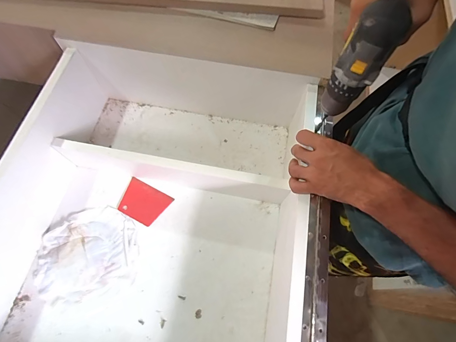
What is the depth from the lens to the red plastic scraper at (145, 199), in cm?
57.6
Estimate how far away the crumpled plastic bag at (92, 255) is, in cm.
53.0
